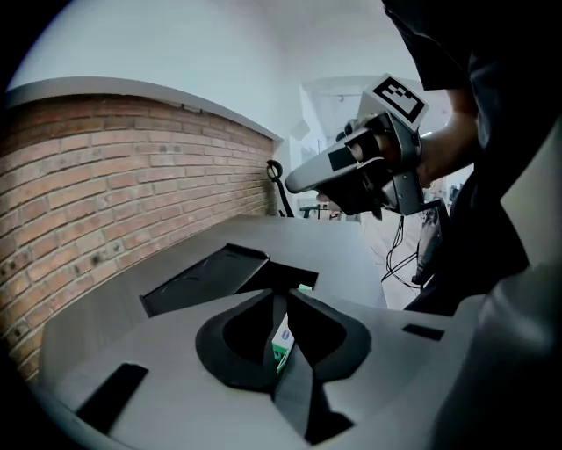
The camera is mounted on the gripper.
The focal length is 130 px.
Operator: What is the depth value of the surface at (393, 264) in centimeters?
Robot: 150.5 cm.
Operator: which of the small package and the surface at (201, 177) does the camera see from farther away
Robot: The surface at (201, 177).
